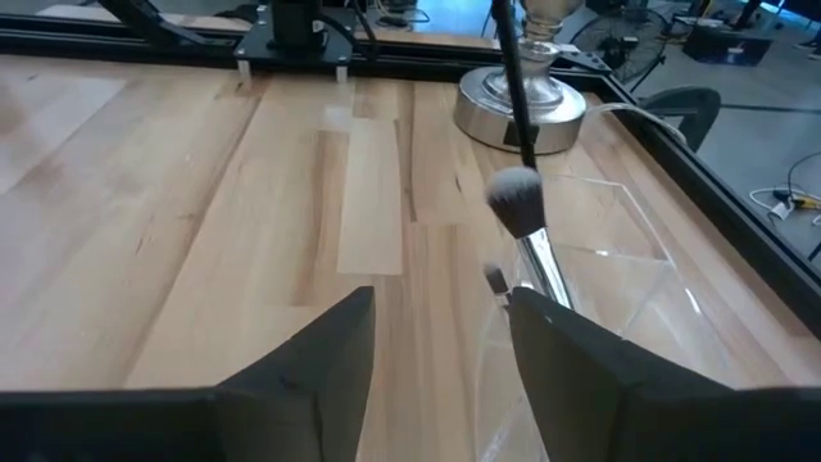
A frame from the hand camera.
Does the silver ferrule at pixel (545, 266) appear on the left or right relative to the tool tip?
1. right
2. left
1. right
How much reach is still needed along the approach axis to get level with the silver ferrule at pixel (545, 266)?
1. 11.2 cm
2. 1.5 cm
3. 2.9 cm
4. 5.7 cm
4. 5.7 cm
